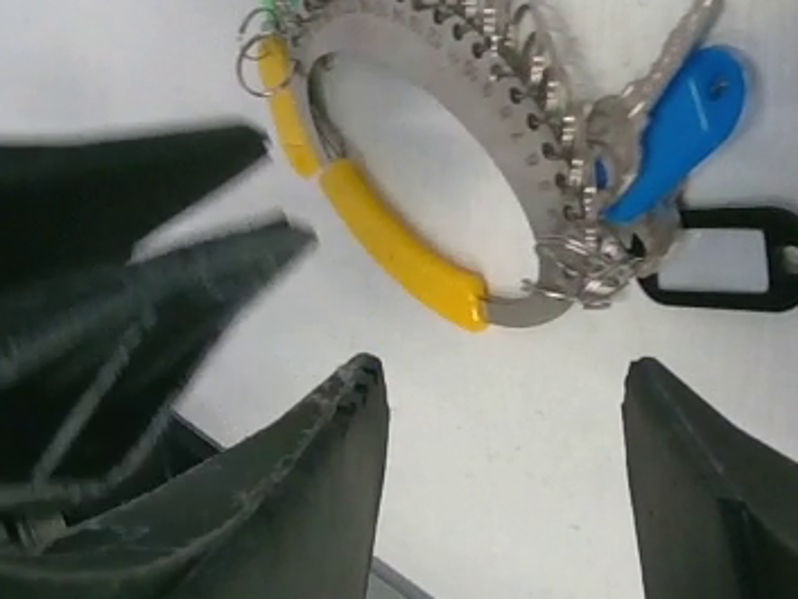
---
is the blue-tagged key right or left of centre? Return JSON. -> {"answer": "right"}
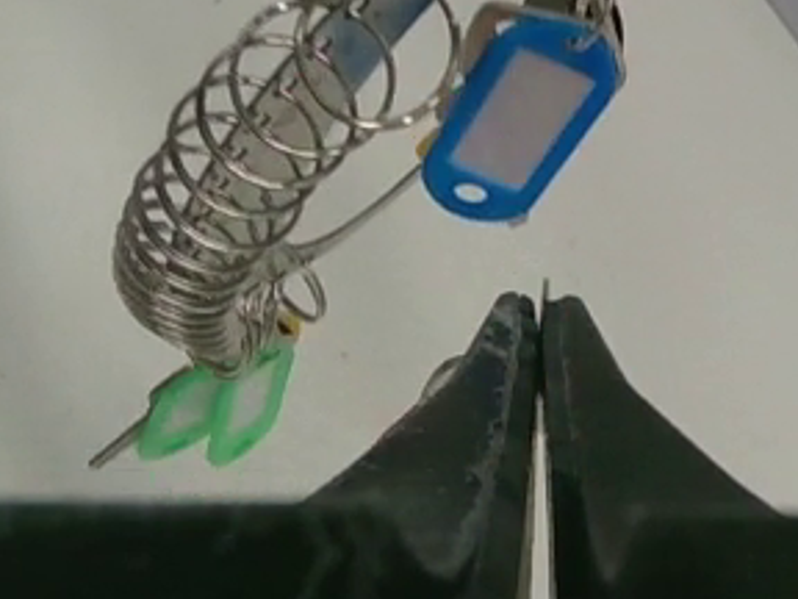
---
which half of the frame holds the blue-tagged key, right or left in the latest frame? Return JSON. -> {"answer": "right"}
